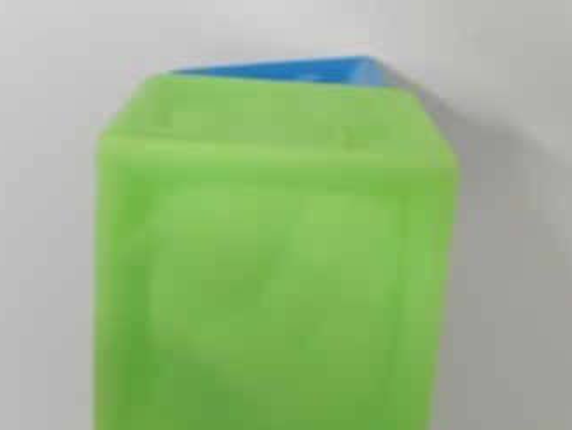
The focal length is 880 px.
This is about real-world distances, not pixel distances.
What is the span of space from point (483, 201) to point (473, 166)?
10mm

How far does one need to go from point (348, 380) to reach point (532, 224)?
10.9cm

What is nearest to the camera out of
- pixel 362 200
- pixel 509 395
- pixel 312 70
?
pixel 362 200

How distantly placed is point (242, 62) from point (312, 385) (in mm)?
102

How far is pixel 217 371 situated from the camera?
0.14m

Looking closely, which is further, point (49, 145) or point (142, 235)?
point (49, 145)

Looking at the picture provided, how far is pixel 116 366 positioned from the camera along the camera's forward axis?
0.14 m

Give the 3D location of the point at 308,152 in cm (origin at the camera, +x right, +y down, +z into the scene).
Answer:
(0.3, -1.0, 13.5)

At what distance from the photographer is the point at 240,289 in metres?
0.14

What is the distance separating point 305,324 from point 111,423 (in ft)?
0.12

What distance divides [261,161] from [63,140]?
10.7 centimetres

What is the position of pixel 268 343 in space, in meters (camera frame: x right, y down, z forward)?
(-0.003, 0.020, 0.141)

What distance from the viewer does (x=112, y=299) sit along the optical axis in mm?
140

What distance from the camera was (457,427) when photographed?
0.25 metres

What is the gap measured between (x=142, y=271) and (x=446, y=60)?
112 millimetres

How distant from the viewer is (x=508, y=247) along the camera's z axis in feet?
0.77

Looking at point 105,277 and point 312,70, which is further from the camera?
point 312,70

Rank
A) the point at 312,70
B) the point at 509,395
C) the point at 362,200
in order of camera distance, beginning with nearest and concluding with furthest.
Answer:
1. the point at 362,200
2. the point at 312,70
3. the point at 509,395

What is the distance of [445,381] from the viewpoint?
0.25 meters

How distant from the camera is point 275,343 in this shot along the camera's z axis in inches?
5.56

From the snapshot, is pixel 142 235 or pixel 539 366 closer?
pixel 142 235

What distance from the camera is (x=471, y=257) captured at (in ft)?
0.78

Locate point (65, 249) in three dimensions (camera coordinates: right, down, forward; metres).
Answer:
(-0.058, 0.009, 0.236)
